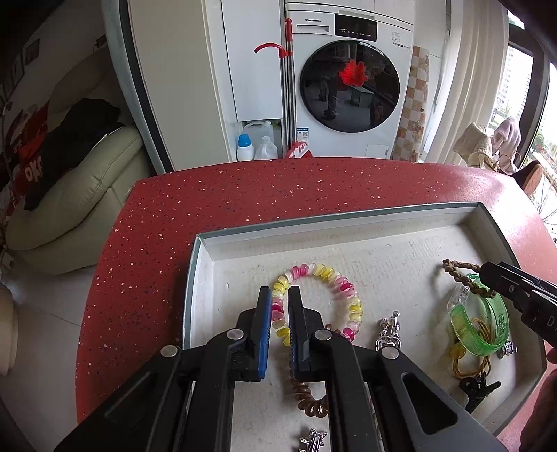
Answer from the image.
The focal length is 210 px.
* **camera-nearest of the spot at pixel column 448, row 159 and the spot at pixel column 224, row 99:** the spot at pixel column 224, row 99
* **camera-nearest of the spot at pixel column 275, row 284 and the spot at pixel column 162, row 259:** the spot at pixel column 275, row 284
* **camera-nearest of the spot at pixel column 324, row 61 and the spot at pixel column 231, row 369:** the spot at pixel column 231, row 369
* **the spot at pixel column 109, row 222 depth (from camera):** 57.1cm
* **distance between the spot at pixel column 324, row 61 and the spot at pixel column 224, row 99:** 46.9cm
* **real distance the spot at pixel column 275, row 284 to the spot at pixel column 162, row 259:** 11.4cm
